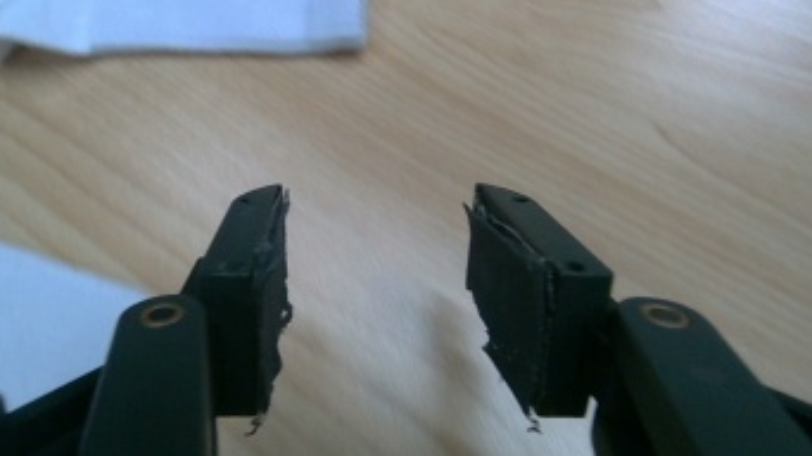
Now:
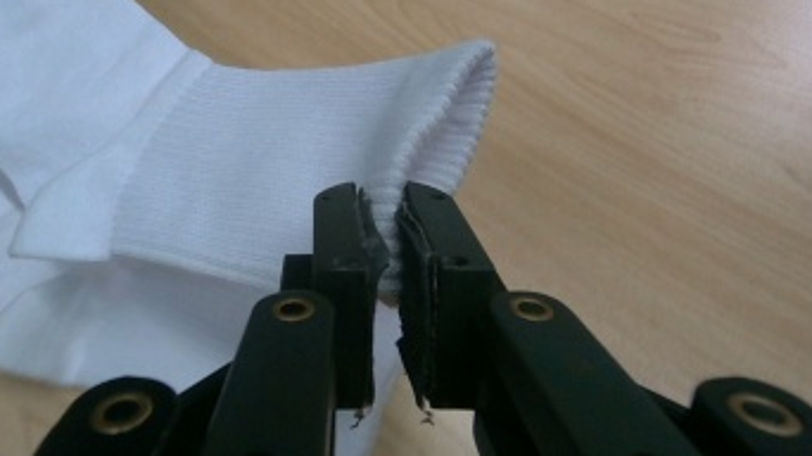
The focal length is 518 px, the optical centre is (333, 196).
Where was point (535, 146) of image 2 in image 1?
[376, 116]
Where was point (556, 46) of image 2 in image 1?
out of view
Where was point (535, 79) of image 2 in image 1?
[381, 35]
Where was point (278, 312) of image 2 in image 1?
on the gripper
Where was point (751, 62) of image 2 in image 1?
[623, 5]
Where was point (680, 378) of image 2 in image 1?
hidden
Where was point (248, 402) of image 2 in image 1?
on the gripper
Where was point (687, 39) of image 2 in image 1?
out of view
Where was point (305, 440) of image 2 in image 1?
on the gripper
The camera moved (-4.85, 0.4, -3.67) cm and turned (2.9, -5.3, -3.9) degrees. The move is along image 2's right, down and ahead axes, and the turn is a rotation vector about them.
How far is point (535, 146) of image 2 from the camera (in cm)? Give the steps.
Same point in image 1: (376, 116)
Lens distortion: small
Corrected for the turn = (376, 116) rotated by (-2.9, 5.3, 3.9) degrees = (429, 147)
Disparity in x = 429 - 535 = -106 px
Pixels from centre = 429 - 333 = 96 px
Depth = (focal length * move right - pixels from centre * move ahead) / disparity = (518 * (-4.85) - 96 * (-3.67)) / (-106) = (-2512.3 - (-352.32)) / (-106) = -2159.98 / (-106) = 20.4 cm
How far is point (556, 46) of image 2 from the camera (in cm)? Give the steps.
Same point in image 1: out of view, so can't triangulate
Estimated depth ≈ 22.8 cm
